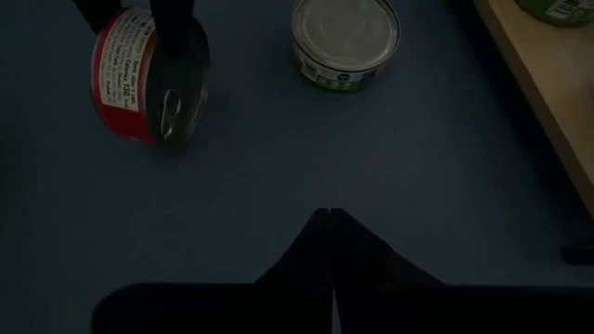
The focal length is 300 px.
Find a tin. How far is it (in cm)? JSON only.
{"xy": [149, 88], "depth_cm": 16.8}
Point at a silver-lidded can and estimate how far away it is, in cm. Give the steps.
Location: (345, 29)
Edges: (293, 45), (397, 45)
Apparent size = 397 - 293 = 104 px
Actual size ≈ 8.1 cm
Depth = focal length × actual size / apparent size = 300 × 8.1 / 104 = 23.4 cm
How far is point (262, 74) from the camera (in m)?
0.26
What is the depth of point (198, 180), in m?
0.23
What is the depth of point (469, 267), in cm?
21.8
